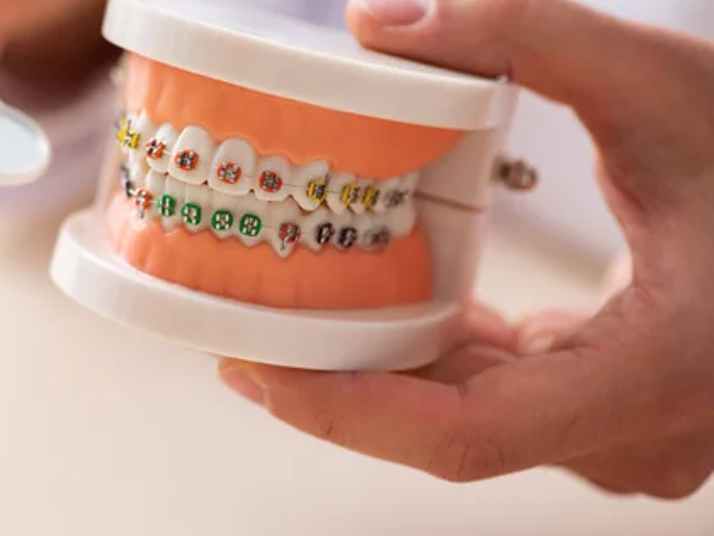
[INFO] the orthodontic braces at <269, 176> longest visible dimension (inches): 2
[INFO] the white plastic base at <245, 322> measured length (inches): 3
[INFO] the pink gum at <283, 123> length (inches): 2
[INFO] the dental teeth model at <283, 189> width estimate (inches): 3
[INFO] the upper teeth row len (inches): 2
